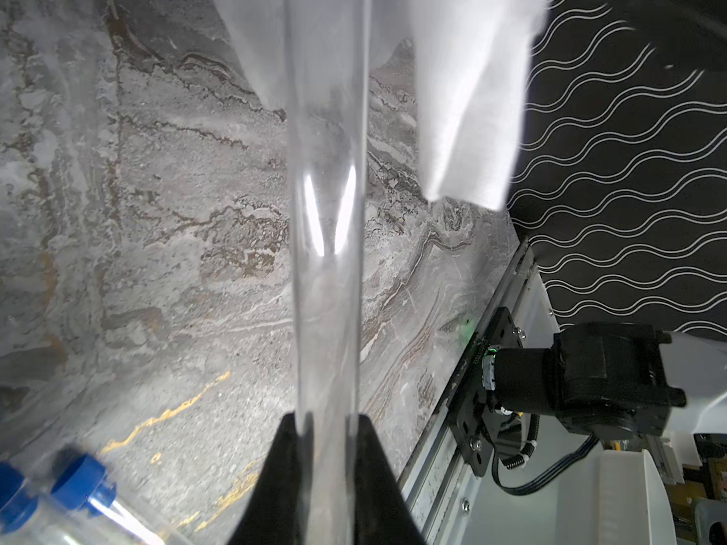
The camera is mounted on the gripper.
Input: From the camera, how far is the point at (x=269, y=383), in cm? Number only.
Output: 20
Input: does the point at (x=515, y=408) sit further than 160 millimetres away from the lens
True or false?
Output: true
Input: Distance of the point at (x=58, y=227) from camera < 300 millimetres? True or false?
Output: true
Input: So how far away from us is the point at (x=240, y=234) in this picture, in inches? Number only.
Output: 8
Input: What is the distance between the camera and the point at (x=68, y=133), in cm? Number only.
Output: 14
